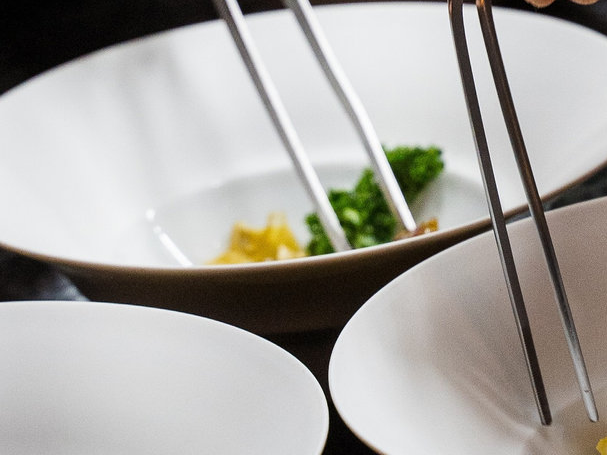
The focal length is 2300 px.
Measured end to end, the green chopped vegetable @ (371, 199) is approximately 52 millimeters.
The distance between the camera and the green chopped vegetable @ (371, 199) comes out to 712 millimeters.
